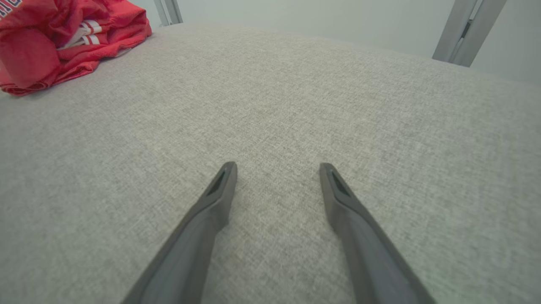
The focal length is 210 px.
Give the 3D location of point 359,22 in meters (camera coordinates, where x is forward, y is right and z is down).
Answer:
(0.492, 0.215, -0.307)

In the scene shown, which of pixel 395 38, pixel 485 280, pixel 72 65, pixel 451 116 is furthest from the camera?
pixel 395 38

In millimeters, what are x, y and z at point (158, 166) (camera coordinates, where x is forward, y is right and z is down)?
(121, -64, 9)

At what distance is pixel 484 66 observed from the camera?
396 mm

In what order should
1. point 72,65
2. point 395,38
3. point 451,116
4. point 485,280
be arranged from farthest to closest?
1. point 395,38
2. point 72,65
3. point 451,116
4. point 485,280

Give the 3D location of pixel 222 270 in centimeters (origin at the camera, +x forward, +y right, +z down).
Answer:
(7.9, -1.8, 4.6)

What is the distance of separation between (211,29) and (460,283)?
0.385 metres

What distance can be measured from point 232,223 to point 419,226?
0.077 metres

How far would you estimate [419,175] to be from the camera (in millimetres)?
100

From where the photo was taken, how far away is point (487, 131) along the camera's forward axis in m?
0.118

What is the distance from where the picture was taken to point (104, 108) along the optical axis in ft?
0.573

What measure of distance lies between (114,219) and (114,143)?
0.207ft

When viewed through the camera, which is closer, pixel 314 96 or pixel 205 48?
pixel 314 96

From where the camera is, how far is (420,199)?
0.298 ft

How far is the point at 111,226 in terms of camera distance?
0.098 metres

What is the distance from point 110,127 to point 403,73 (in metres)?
0.241

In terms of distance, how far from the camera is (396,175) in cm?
10.0

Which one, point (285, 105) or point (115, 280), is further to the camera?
point (285, 105)

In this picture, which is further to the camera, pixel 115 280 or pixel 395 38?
pixel 395 38

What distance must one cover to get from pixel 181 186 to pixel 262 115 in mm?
69

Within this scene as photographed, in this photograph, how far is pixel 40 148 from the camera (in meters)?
0.149

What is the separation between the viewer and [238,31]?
0.303 m
